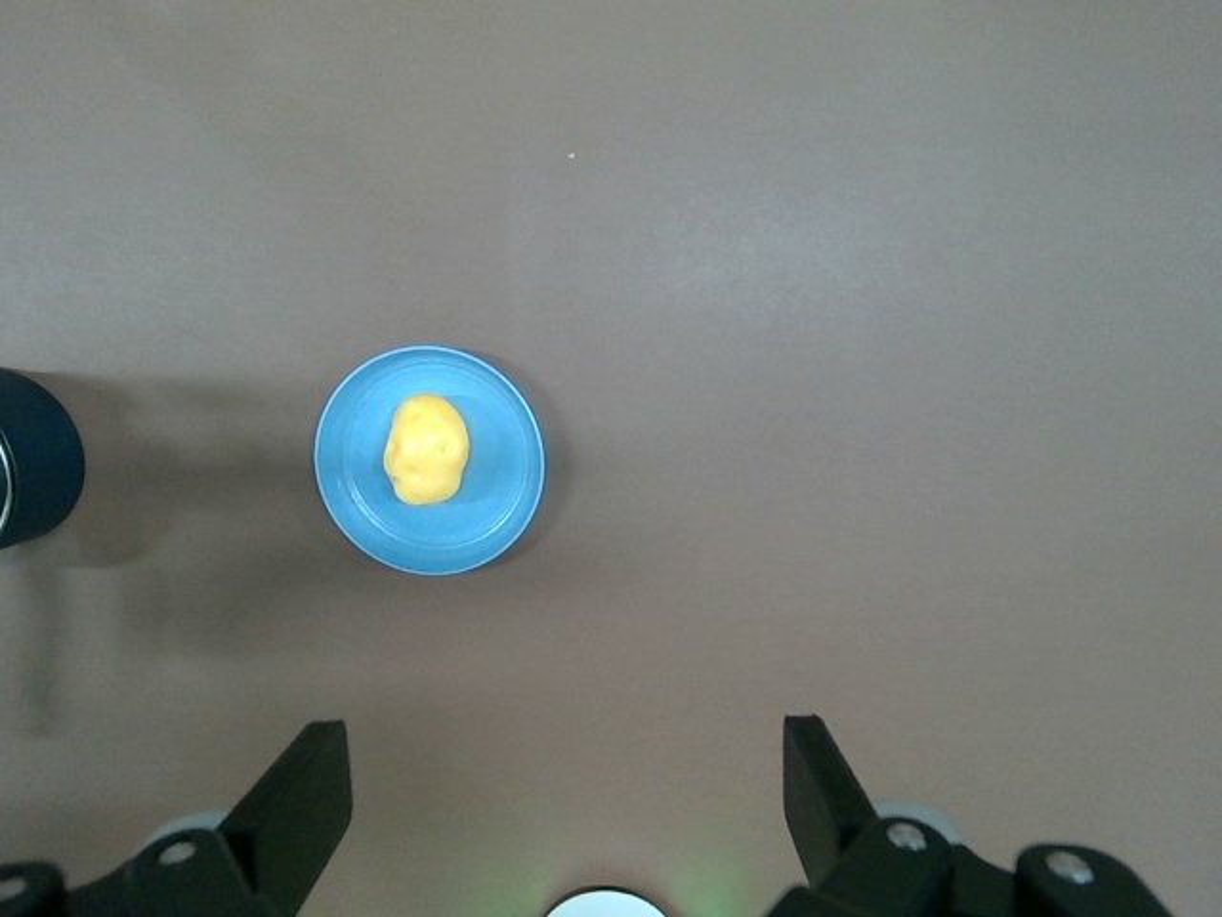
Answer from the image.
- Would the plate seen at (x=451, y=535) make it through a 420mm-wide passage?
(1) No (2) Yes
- (2) Yes
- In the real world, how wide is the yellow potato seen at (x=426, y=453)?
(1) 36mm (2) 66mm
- (2) 66mm
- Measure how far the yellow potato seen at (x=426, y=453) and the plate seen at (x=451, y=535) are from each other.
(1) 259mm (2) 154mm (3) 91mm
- (3) 91mm
